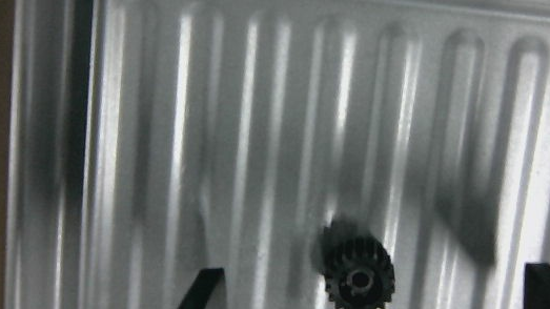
Operator: Hey, is the ribbed metal tray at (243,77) within 0.06 m of your fingertips right now? Yes or no?
Robot: no
Operator: how far left-right is the small black bearing gear relative to the hand
Give it in meters.
Robot: From here, 0.005 m left.
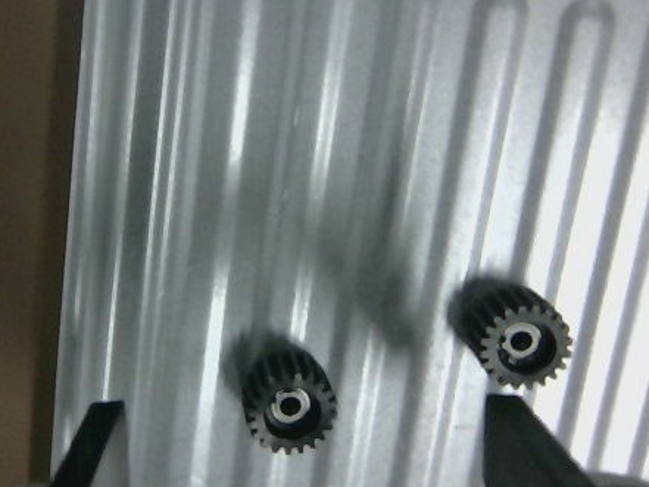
Operator: Hey, is the ribbed metal tray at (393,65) within 0.04 m of your fingertips right now? Yes or no?
Robot: no
Operator: how far left-right is the small black bearing gear at (289,402) relative to the hand
Give it in meters.
Robot: From here, 0.003 m left.
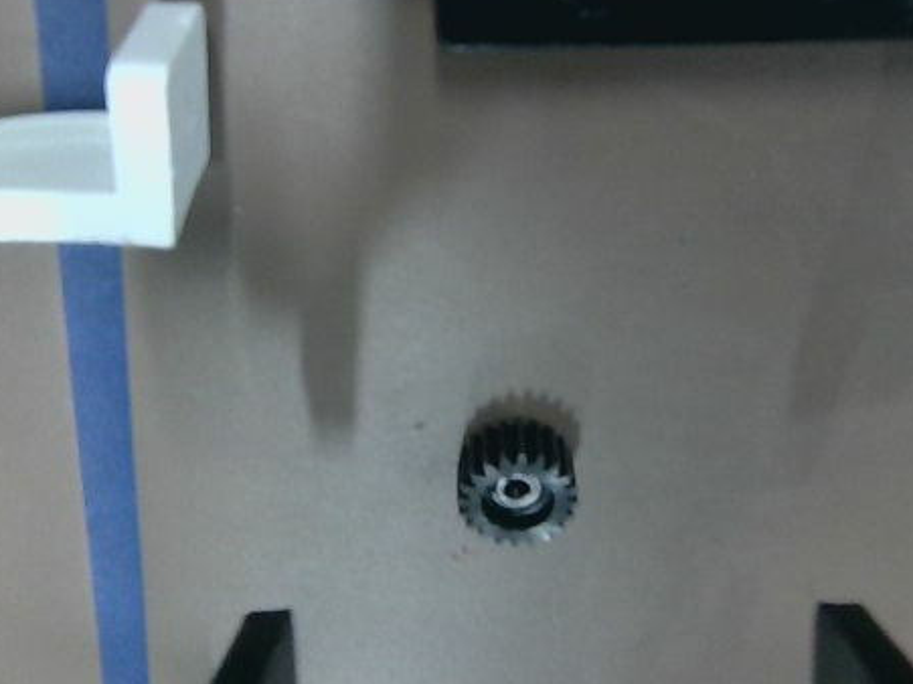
Operator: Hey, is the small black bearing gear within 0.02 m of your fingertips right now? Yes or no?
Robot: no
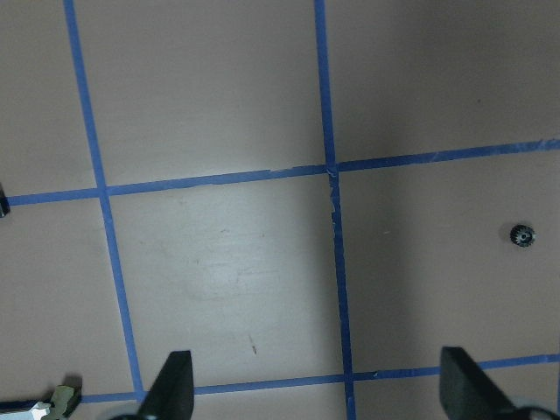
Operator: Hey, is the small black bearing gear at (521,235) within 0.5 m of your fingertips right now? Yes or no?
Robot: yes
